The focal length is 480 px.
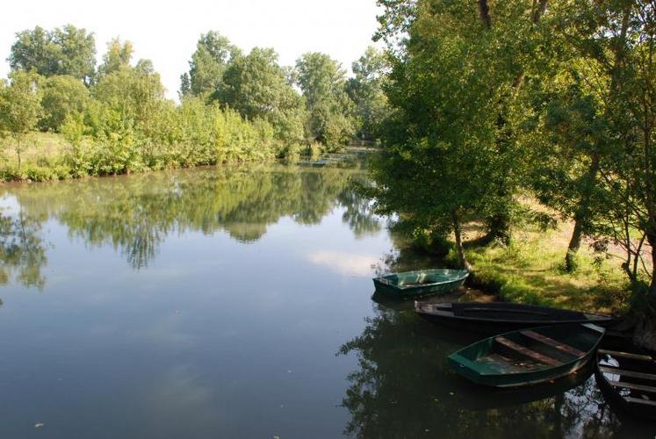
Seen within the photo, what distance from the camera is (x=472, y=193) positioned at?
1633 cm

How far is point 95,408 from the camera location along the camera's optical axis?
9.31 metres

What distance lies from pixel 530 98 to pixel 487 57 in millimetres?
3329

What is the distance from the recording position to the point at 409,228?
17484mm

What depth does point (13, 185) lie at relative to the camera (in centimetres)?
3462

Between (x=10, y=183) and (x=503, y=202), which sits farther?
(x=10, y=183)

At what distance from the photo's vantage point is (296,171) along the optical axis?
188 feet

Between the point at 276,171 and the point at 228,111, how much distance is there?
55.1 ft

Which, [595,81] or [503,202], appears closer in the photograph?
[595,81]

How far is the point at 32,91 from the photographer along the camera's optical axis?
35.0m

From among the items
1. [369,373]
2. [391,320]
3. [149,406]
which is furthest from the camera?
[391,320]

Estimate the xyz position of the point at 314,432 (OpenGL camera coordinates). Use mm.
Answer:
(-242, -3913, -8883)

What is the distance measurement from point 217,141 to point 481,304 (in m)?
50.2

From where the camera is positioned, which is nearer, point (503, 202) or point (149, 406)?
point (149, 406)

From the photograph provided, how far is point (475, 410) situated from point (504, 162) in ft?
29.3

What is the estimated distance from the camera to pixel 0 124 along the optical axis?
3291 cm

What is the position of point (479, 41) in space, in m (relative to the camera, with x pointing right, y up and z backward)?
(5.26, 6.16, -16.73)

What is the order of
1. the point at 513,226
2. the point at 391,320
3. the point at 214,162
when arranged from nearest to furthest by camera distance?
the point at 391,320 → the point at 513,226 → the point at 214,162

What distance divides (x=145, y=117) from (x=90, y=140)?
25.4 ft

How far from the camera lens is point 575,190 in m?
11.8

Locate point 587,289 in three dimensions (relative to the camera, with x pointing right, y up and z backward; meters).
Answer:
(7.73, -2.08, -14.38)

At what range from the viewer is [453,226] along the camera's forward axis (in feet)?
58.4

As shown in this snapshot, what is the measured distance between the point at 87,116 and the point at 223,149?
18.2 m
